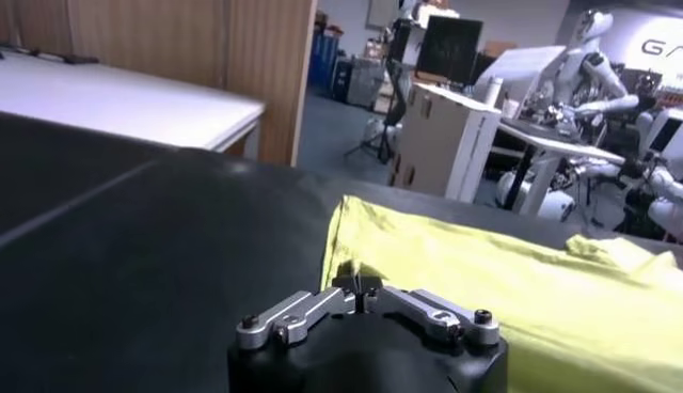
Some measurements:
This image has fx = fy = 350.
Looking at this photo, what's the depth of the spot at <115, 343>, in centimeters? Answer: About 22.1 centimeters.
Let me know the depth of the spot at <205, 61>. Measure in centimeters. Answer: About 126.9 centimeters.
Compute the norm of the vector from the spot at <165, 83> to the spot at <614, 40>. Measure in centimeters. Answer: About 811.9 centimeters.
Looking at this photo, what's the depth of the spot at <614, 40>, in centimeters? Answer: About 638.1 centimeters.
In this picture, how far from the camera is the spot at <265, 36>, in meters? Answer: About 1.064 meters.
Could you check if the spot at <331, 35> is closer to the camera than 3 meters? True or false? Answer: False.
